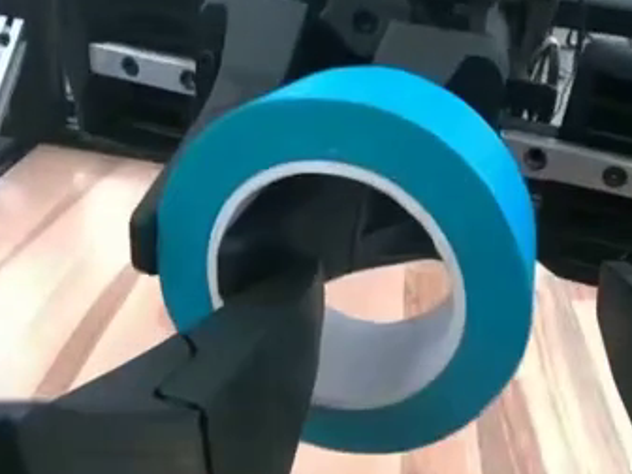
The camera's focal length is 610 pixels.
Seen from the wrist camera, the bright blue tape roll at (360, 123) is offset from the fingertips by 1.7 centimetres left.
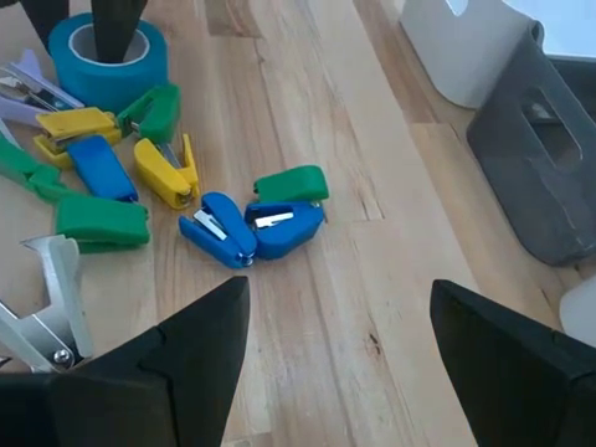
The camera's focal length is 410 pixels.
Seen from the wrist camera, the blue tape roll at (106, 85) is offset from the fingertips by 11.7 centimetres left.
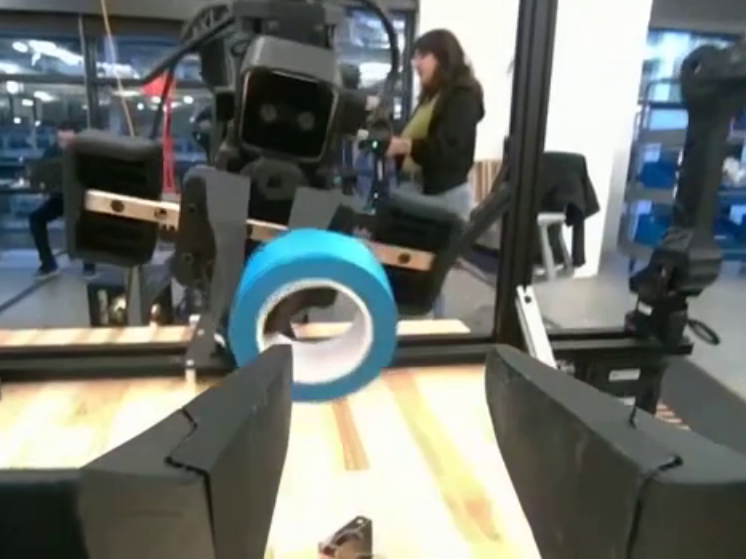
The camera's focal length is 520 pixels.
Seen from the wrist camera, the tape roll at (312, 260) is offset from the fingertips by 2.1 centimetres left.
